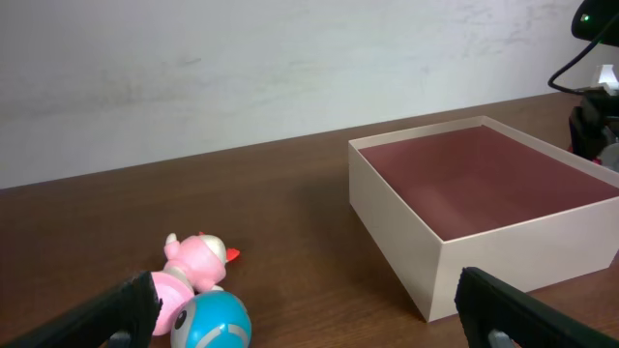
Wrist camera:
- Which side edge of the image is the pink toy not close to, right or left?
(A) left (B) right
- B
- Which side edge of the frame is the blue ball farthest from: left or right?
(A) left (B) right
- B
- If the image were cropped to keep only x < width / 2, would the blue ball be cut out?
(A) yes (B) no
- B
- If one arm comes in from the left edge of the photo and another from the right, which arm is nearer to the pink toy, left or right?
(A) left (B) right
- A
